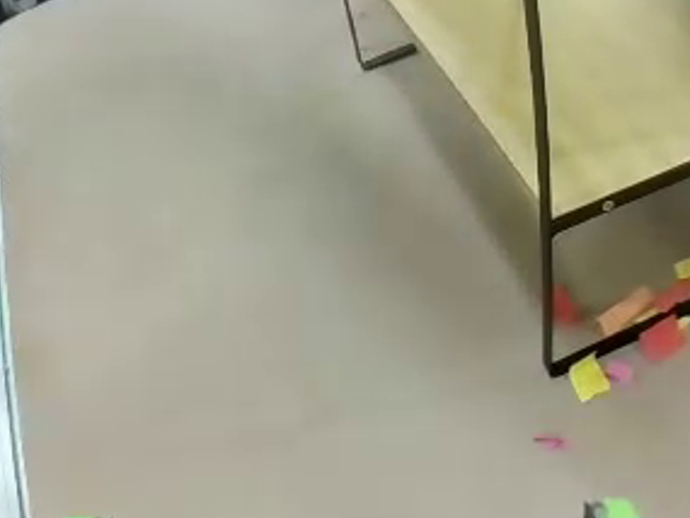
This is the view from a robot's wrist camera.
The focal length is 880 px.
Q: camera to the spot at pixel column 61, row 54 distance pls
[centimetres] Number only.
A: 108.0
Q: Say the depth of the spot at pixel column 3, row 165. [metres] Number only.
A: 0.968
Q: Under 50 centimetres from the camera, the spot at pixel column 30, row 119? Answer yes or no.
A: no
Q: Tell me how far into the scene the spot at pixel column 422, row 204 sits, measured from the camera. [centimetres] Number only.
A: 73.0
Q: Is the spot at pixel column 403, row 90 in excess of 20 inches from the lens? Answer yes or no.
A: yes
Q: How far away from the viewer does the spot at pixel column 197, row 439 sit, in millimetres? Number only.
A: 652
